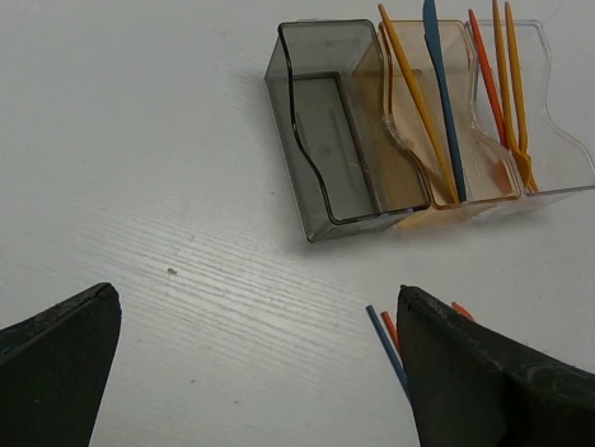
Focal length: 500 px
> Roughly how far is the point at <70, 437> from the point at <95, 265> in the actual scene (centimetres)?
25.3cm
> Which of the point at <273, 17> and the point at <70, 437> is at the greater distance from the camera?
the point at <273, 17>
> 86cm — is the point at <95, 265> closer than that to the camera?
yes
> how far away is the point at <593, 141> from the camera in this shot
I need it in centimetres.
52.2cm
